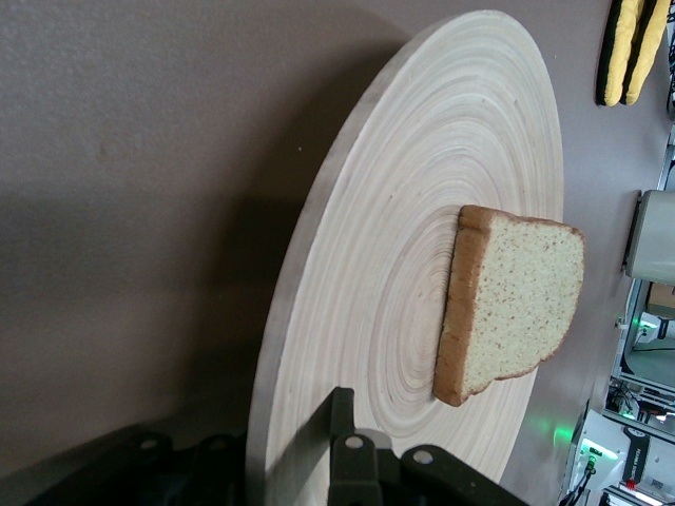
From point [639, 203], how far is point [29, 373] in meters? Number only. 1.405
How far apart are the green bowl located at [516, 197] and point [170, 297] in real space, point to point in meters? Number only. not in the image
